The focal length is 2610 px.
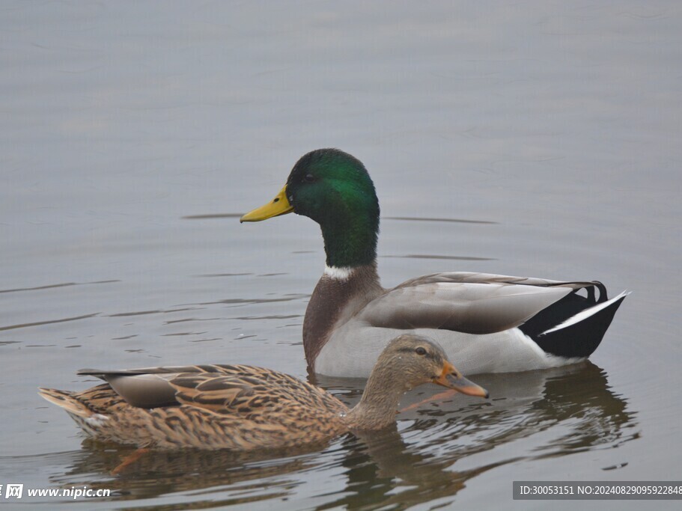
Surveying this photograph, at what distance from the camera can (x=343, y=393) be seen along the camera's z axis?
60.1 ft

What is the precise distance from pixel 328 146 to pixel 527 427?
10.6 meters

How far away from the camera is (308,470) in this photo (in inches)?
592

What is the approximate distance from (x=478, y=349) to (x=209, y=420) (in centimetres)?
346

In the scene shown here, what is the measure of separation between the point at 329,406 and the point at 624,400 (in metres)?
2.08

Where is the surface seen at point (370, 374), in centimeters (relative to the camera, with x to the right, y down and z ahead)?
(20, 82, 1803)

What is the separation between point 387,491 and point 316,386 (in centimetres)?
345

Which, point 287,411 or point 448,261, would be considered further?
point 448,261

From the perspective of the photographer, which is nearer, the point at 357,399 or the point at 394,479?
the point at 394,479

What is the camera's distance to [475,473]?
48.4 ft

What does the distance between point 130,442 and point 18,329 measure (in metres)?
4.83

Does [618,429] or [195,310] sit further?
[195,310]

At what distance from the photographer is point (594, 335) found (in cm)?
1863

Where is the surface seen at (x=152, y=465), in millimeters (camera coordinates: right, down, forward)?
(-1112, 1240, 15357)

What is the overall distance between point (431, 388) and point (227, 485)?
3837mm

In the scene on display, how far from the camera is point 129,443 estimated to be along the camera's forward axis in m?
15.9

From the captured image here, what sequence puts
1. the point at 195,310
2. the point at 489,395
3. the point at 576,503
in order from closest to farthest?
1. the point at 576,503
2. the point at 489,395
3. the point at 195,310

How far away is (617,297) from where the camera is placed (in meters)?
18.4

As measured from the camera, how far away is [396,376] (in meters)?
16.3

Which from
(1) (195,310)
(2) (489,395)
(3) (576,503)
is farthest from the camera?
(1) (195,310)

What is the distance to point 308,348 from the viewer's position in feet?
63.7

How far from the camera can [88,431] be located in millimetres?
15981

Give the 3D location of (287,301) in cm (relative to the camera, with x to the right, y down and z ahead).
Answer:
(-45, 39, 2186)
